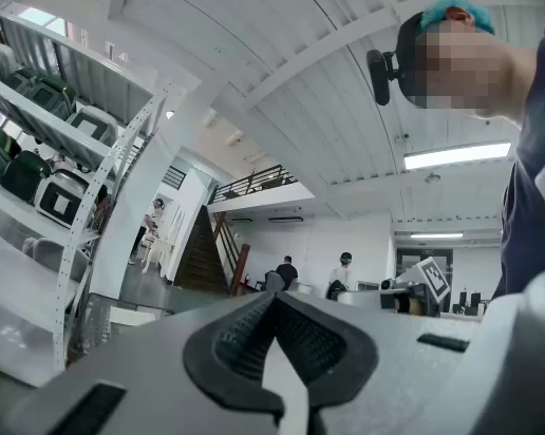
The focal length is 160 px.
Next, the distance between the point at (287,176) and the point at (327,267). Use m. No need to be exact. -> 2.4 meters
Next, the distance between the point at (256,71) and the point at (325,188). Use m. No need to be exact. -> 2.0 meters
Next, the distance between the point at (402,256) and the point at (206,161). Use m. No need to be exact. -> 8.1 meters
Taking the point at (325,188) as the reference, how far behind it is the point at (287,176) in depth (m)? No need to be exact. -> 1.4 meters
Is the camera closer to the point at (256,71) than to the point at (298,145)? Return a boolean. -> True
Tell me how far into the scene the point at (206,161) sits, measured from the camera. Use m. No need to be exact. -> 6.2 meters
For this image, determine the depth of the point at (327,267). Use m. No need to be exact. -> 3.3 meters
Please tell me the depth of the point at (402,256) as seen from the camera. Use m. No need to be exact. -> 4.1 meters
